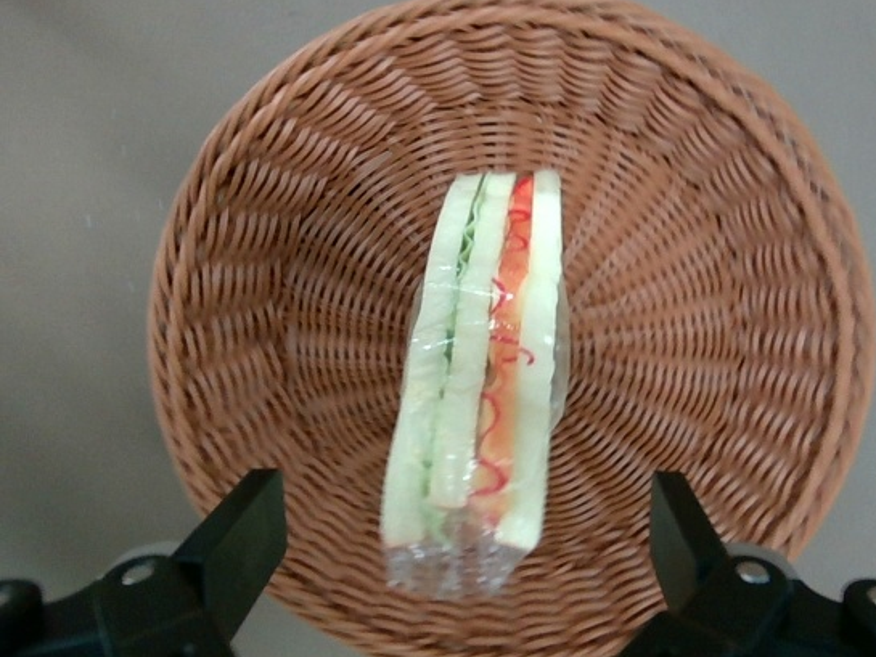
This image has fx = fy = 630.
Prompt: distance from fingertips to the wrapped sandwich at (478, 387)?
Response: 4.4 cm

